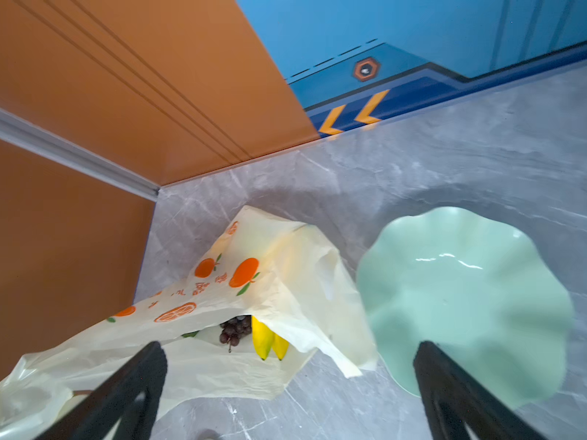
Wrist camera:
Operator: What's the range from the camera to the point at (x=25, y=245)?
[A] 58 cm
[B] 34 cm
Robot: [A]
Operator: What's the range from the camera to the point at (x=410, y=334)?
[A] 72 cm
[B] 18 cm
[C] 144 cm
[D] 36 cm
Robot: [D]
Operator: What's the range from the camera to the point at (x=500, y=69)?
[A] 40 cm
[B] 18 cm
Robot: [A]
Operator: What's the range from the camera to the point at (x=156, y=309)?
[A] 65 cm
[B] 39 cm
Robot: [B]
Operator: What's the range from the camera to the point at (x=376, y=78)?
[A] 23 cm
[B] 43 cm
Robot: [B]
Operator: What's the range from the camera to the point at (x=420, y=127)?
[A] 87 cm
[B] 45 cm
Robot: [B]
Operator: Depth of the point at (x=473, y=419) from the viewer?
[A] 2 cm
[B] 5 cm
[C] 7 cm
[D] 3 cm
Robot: [C]
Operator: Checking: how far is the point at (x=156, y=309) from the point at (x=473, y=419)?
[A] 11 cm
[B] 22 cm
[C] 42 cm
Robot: [C]
